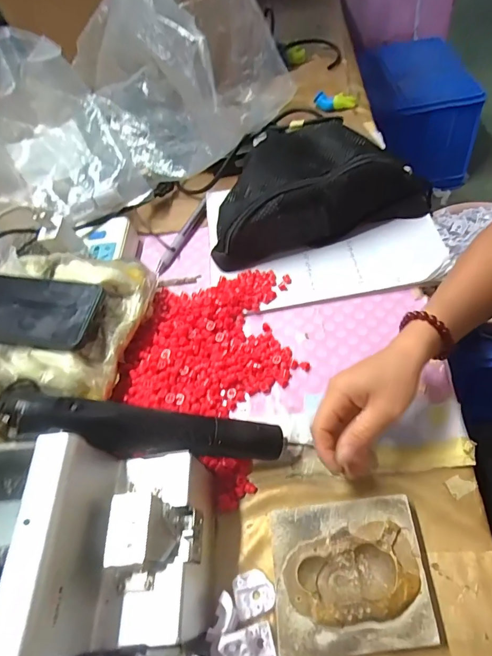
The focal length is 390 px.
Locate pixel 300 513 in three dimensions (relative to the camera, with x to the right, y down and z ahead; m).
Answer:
(0.047, 0.154, 0.309)

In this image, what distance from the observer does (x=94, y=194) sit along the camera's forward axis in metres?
0.609

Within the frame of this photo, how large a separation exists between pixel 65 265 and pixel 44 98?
31.9 centimetres

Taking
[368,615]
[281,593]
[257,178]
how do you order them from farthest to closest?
1. [257,178]
2. [281,593]
3. [368,615]

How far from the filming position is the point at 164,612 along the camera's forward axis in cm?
24.8

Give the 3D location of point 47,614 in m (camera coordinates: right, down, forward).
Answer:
(-0.104, 0.156, 0.218)

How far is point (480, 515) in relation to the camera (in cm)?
29.5

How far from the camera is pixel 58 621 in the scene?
22.4cm

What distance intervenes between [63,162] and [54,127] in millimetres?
51

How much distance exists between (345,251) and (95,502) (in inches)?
14.90

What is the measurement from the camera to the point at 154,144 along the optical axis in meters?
0.613

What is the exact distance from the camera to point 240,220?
0.470 m

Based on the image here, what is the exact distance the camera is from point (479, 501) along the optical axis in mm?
300

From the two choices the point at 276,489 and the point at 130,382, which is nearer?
the point at 276,489

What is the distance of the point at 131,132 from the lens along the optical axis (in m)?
0.632

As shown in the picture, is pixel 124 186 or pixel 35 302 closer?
pixel 35 302

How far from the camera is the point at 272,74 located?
2.145 ft

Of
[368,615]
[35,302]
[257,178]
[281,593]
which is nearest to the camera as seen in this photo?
[368,615]

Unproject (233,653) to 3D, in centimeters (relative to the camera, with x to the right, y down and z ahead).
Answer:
(-0.8, 23.4, 26.6)

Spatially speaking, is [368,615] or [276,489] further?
[276,489]

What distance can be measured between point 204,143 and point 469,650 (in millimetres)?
617

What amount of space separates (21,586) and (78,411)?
0.377 feet

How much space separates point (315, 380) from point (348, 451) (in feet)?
0.414
